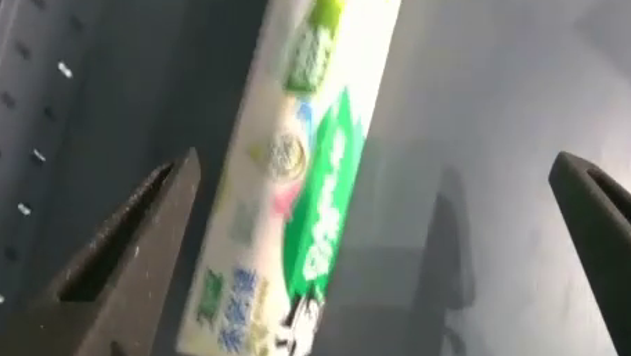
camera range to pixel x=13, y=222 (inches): 9
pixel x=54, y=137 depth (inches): 9
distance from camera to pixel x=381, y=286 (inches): 7
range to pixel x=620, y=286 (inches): 4
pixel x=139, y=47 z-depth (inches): 9
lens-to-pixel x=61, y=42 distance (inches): 9
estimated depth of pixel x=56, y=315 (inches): 3
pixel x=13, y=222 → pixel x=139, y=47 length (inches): 4
